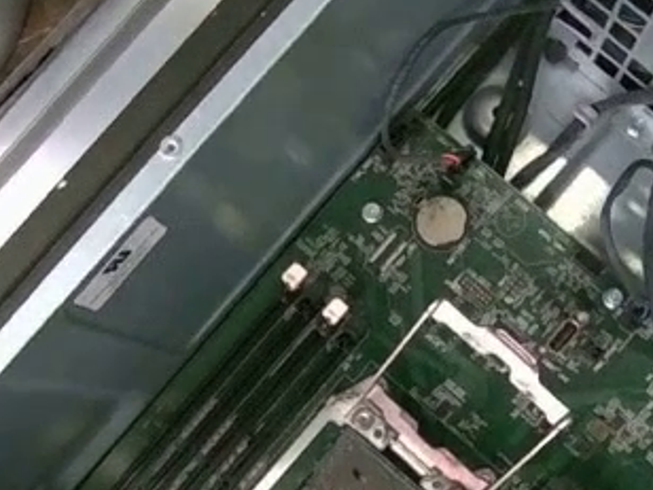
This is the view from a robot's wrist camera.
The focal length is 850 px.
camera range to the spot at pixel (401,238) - 0.34 m
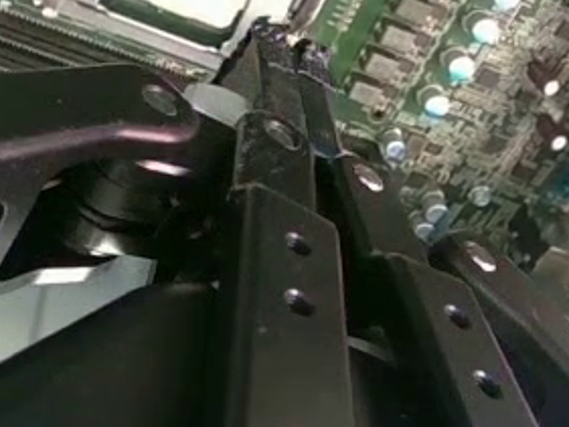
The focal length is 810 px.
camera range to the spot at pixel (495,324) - 0.11 m
